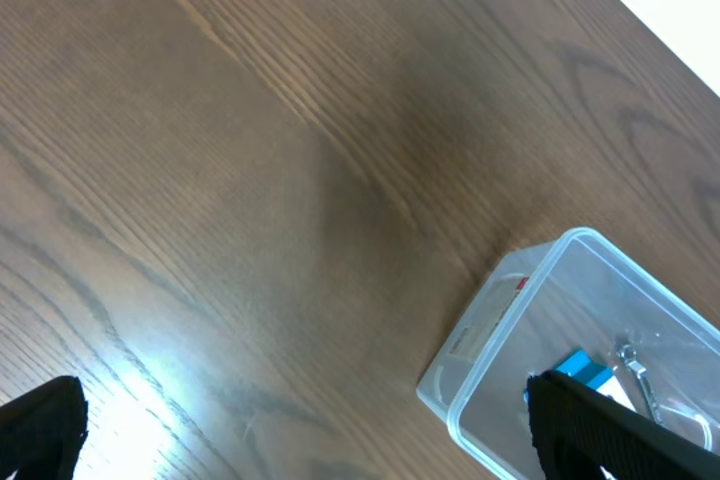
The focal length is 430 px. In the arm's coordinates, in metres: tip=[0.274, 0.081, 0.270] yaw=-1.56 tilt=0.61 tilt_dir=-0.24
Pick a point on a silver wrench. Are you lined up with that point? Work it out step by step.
Silver wrench: at (626, 352)
Spot straight below the gripper: (262, 322)
Offset right in the image ≈ 0.352 m
Offset up in the image ≈ -0.029 m
Image right, in the arm's axes = (cos(yaw), sin(yaw)) = (cos(-1.56), sin(-1.56)) = (0.011, -1.000)
Image up, in the arm's axes = (-sin(yaw), cos(yaw)) = (1.000, 0.011)
Move = offset right × image right + offset up × image up = 0.352 × (0.011, -1.000) + (-0.029) × (1.000, 0.011) = (-0.025, -0.352) m
Target = tip + move = (0.274, 0.081) + (-0.025, -0.352) = (0.249, -0.271) m
Distance to move = √((-0.025)² + (-0.352)²) = 0.353 m
Lined up (within 0.02 m)? 0.353 ≥ 0.02, so no
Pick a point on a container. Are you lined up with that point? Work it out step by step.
Container: at (568, 299)
Spot straight below the gripper: (262, 322)
Offset right in the image ≈ 0.291 m
Offset up in the image ≈ 0.022 m
Image right, in the arm's axes = (cos(yaw), sin(yaw)) = (cos(-1.56), sin(-1.56)) = (0.011, -1.000)
Image up, in the arm's axes = (-sin(yaw), cos(yaw)) = (1.000, 0.011)
Move = offset right × image right + offset up × image up = 0.291 × (0.011, -1.000) + 0.022 × (1.000, 0.011) = (0.025, -0.291) m
Target = tip + move = (0.274, 0.081) + (0.025, -0.291) = (0.299, -0.210) m
Distance to move = √(0.025² + (-0.291)²) = 0.292 m
Lined up (within 0.02 m)? 0.292 ≥ 0.02, so no
